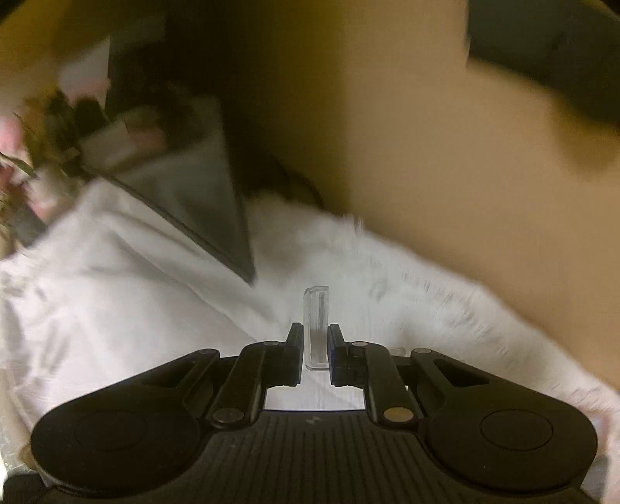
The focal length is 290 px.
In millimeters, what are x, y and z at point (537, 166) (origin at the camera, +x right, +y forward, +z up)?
(178, 171, 79)

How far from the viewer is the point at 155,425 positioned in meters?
0.05

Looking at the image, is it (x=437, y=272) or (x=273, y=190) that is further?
(x=273, y=190)

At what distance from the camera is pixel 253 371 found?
0.248 ft

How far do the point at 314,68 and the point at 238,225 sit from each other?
181 mm

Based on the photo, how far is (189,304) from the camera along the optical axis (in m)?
0.34

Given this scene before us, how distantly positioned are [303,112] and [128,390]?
1.044 feet

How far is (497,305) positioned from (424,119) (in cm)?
19.4

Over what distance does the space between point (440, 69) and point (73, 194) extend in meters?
0.96

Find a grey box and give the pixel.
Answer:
[186,182]

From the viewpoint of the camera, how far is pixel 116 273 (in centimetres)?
35.8

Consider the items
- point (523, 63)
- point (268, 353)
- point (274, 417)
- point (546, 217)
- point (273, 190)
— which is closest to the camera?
point (274, 417)

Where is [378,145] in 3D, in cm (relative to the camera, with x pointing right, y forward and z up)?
(6.4, 26.8, 12.0)

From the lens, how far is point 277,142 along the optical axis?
14.02 inches

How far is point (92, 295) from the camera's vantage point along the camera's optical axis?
1.173 ft

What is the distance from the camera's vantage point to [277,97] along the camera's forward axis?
0.30 metres

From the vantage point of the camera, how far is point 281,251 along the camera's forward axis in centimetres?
34.6

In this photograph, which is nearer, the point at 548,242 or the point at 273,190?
the point at 548,242
